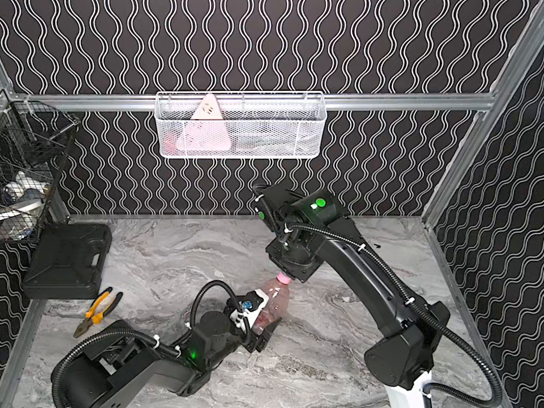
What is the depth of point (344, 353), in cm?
94.7
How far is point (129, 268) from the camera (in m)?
1.110
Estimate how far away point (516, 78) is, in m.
0.887
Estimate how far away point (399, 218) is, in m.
1.242
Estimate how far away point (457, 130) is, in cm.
102.7
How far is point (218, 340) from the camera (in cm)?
71.2
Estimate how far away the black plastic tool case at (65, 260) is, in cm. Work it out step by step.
Edges: (29, 260), (101, 260)
Physical size ~ 19.1 cm
Size in the image = 101 - 29 = 72 px
Focal length ~ 380 px
Depth = focal length * physical size / size in the image = 380 * 19.1 / 72 = 100.8 cm
